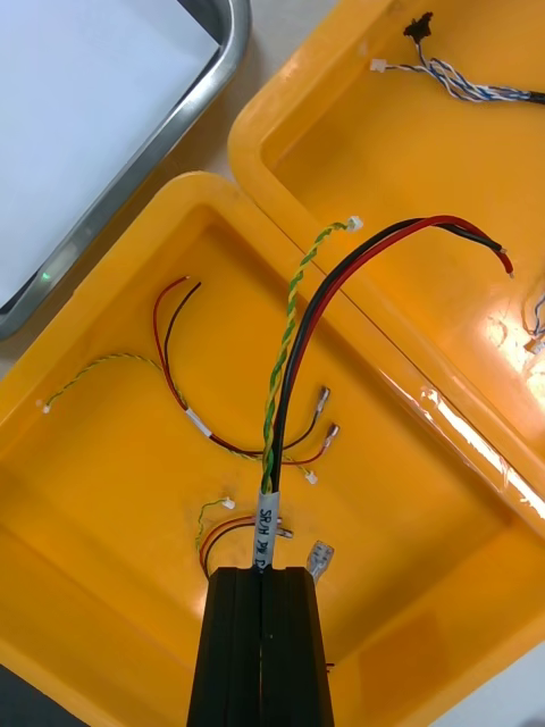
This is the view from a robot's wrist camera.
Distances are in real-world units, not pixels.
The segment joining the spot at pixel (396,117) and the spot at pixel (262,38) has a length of 9.0 centimetres.
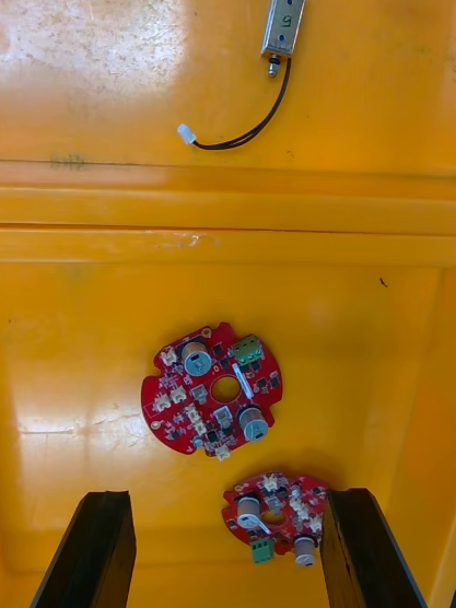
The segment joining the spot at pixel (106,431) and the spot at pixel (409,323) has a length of 21.5 centimetres.
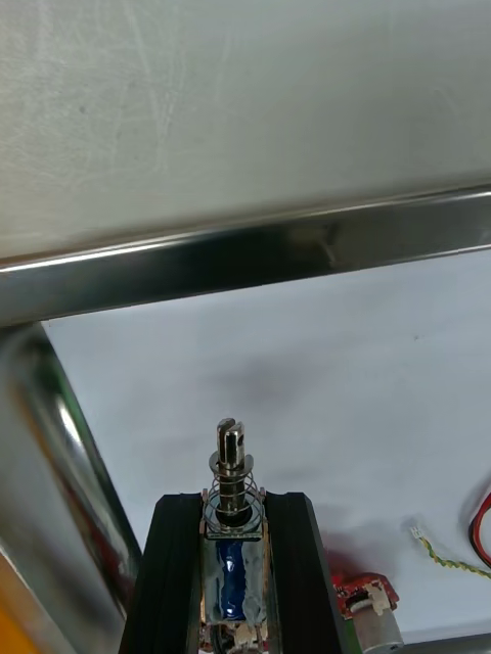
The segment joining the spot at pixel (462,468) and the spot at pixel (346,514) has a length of 4.5 centimetres.
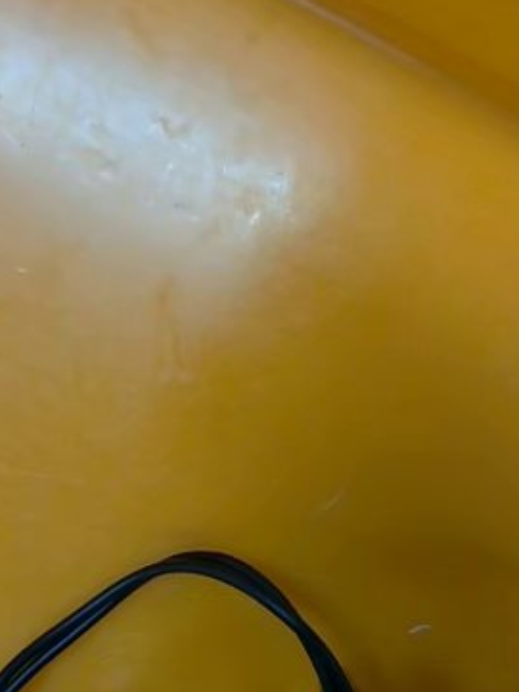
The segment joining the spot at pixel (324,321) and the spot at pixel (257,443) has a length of 1.9 centimetres.
